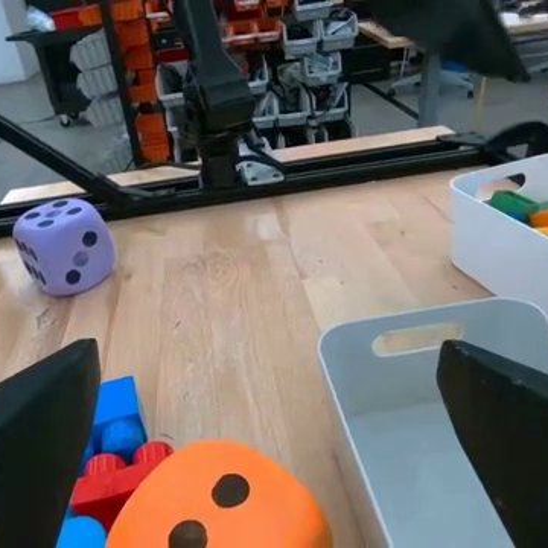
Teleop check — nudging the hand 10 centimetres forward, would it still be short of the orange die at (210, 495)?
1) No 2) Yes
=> 1
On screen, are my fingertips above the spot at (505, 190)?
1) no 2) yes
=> 1
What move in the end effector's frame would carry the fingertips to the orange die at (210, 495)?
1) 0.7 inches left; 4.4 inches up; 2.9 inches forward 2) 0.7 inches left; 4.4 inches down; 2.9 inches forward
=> 2
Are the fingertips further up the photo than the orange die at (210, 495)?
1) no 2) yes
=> 2
